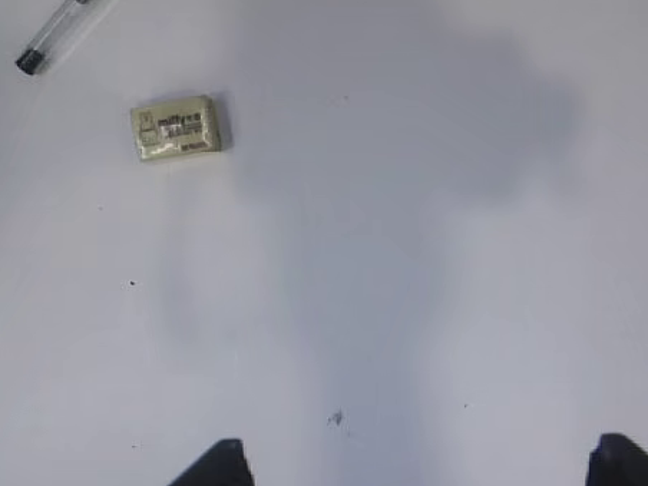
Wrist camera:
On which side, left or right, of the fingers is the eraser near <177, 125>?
left
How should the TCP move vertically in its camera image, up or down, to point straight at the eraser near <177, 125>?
up
